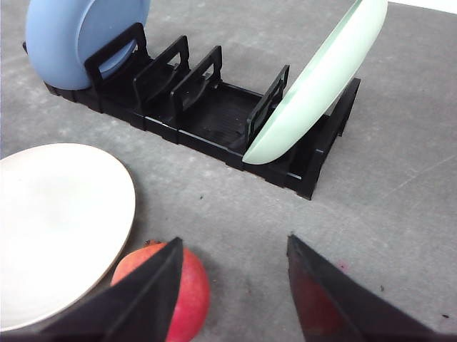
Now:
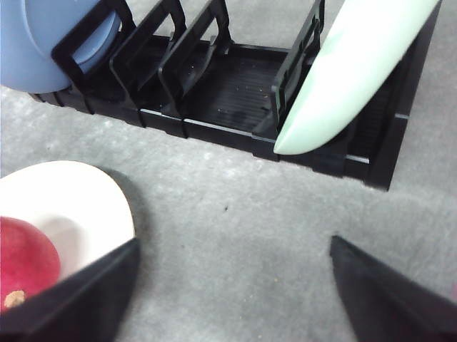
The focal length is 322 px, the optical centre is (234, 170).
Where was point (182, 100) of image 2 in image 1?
[180, 116]
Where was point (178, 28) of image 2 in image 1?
[183, 62]
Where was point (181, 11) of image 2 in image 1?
[187, 50]
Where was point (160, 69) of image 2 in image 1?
[172, 92]
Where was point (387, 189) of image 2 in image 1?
[310, 199]
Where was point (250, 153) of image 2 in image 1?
[224, 162]
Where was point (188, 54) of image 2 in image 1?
[191, 85]
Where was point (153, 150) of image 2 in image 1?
[149, 149]
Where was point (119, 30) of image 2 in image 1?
[133, 52]
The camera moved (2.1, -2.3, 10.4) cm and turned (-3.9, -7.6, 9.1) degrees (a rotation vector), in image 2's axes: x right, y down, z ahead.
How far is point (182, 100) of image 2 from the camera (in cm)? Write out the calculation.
Match in image 1: (180, 116)
Lens distortion: small
Corrected for the turn = (180, 116) rotated by (3.9, 7.6, -9.1) degrees = (213, 100)
Shift in x = 213 - 182 = 31 px
Pixels from centre = 213 - 234 = -21 px
Depth = (focal length · move right - pixels from centre · move ahead) / shift = (322 · 2.1 - (-21) · 10.4) / 31 = (676.2 - (-218.4)) / 31 = 894.6 / 31 = 28.9 cm
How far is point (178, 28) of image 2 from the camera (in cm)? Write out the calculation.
Match in image 1: (183, 62)
Lens distortion: small
Corrected for the turn = (183, 62) rotated by (3.9, 7.6, -9.1) degrees = (207, 45)
Shift in x = 207 - 178 = 29 px
Pixels from centre = 207 - 234 = -27 px
Depth = (focal length · move right - pixels from centre · move ahead) / shift = (322 · 2.1 - (-27) · 10.4) / 29 = (676.2 - (-280.8)) / 29 = 957 / 29 = 33.0 cm
